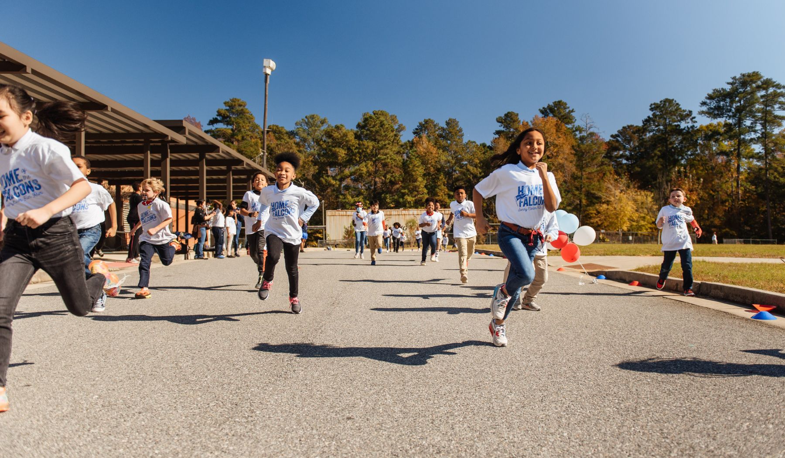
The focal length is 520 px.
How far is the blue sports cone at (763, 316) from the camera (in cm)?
596.5
